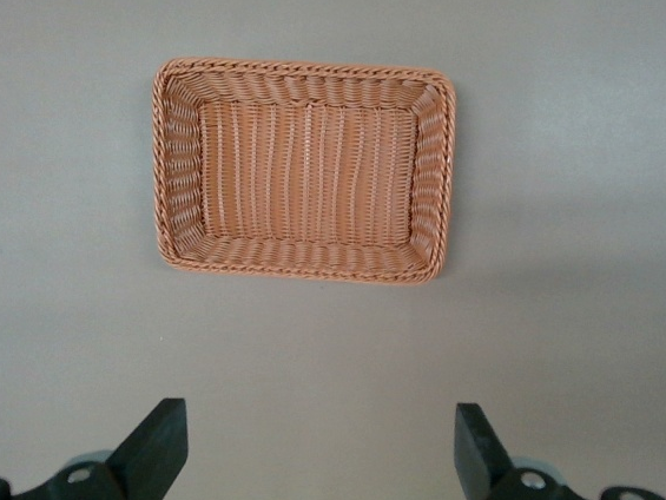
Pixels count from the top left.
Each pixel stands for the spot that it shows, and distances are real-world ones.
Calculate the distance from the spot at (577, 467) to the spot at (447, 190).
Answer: 446 mm
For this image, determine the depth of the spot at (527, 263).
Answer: 590 mm
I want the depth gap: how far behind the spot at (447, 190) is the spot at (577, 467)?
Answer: 101 mm
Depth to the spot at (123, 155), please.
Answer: 609 mm
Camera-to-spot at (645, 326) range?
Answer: 590 mm
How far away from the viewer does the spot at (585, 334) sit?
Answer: 598 mm
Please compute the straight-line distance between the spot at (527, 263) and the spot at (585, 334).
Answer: 128 mm
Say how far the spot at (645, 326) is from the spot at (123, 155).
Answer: 730 mm
